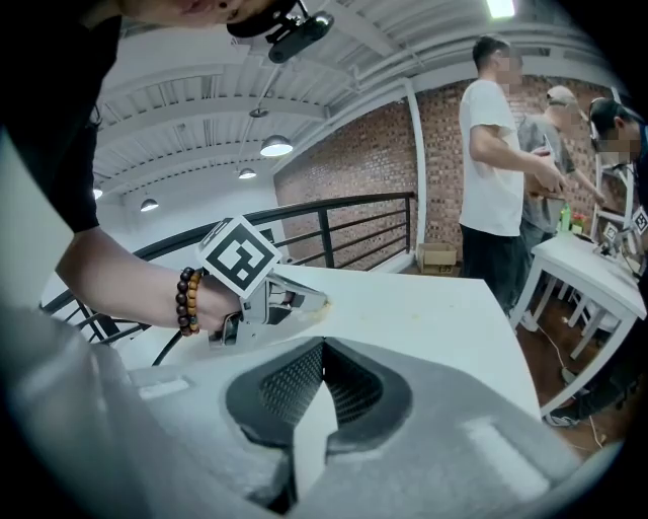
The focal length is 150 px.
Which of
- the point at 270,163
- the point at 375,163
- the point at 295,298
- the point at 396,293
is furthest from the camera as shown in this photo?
the point at 270,163

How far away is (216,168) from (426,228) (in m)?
6.062

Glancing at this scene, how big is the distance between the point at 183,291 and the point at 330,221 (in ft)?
11.847

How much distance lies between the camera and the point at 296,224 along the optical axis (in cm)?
485.9

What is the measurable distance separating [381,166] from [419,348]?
8.648 feet

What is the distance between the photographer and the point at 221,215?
450.7cm

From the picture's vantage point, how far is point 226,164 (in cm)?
411.9

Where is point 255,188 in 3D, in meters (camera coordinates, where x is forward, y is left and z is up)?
(4.946, 2.542, 2.700)

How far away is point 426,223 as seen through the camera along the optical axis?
189.4 centimetres

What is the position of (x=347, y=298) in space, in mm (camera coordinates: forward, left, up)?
(336, -49, -80)

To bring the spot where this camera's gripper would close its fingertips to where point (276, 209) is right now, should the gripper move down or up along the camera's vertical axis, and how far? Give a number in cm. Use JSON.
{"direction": "up", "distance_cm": 38.6}

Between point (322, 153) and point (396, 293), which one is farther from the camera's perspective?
point (322, 153)

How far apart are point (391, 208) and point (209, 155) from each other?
169.71 inches

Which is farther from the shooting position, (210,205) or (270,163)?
(270,163)

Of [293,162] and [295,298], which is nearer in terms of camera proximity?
[295,298]

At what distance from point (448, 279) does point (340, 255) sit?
11.249ft

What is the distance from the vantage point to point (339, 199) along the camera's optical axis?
1.162 m

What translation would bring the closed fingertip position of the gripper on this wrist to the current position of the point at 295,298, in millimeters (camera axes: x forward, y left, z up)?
(117, 39, -1)

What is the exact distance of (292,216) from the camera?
0.991 metres

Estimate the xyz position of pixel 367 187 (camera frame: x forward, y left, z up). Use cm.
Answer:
(246.8, -71.7, 131.9)

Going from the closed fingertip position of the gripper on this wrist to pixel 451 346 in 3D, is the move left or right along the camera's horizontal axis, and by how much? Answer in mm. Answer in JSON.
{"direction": "right", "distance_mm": 194}

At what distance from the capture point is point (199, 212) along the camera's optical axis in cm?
405.3

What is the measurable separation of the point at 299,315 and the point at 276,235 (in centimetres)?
618.7

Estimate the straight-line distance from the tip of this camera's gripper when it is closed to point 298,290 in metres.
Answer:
0.121

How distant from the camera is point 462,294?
264 mm

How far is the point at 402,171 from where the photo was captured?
6.204ft

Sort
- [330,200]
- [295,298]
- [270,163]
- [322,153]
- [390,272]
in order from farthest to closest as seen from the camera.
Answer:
1. [270,163]
2. [322,153]
3. [390,272]
4. [330,200]
5. [295,298]
